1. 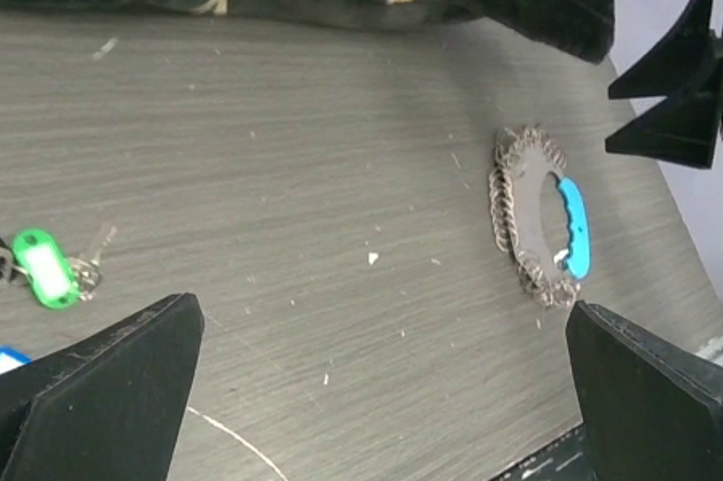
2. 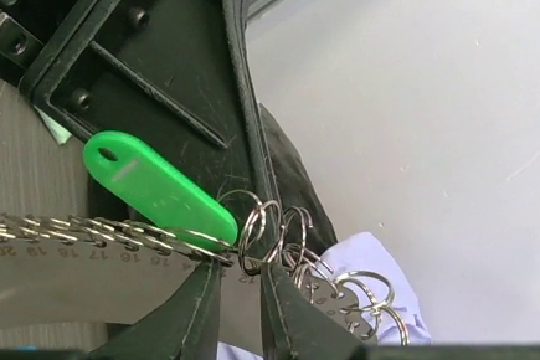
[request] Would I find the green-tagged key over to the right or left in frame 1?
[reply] left
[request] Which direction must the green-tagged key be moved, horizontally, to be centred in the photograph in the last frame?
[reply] right
